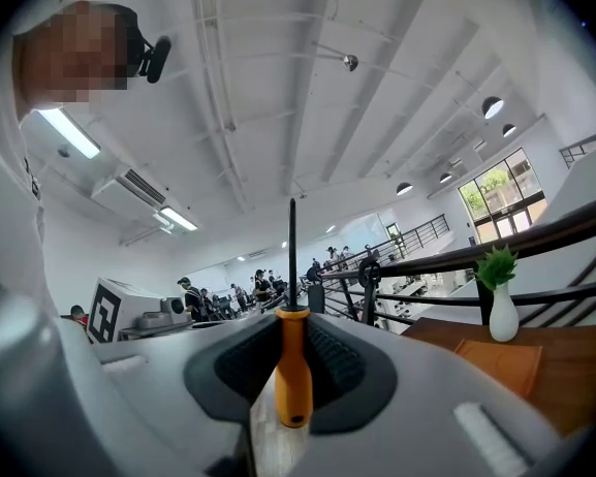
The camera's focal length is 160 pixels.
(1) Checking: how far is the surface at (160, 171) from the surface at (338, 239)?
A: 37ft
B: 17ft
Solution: B
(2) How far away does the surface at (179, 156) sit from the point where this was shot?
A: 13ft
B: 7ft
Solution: B
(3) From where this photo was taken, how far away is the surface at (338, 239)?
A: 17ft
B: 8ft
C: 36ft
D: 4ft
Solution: A
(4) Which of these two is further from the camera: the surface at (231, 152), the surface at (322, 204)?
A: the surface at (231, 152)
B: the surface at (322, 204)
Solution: B
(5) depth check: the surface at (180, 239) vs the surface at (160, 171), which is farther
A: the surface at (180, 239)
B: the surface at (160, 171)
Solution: A
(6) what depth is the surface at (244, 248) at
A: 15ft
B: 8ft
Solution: A
